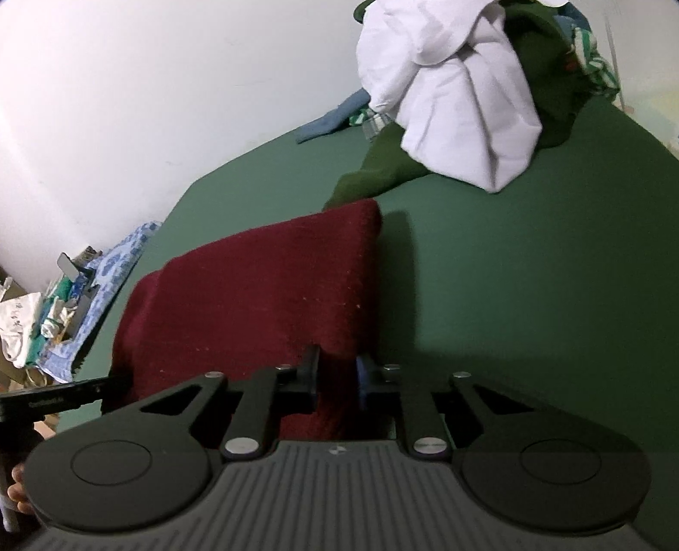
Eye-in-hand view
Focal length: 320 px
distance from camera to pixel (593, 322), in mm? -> 132 mm
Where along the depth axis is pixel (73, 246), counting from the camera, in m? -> 0.927 m
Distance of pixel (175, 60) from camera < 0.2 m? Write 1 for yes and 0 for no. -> 0
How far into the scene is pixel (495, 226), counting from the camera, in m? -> 0.208 m
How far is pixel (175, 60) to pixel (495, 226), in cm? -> 65.2 cm
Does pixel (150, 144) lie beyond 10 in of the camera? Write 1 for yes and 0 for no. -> 1
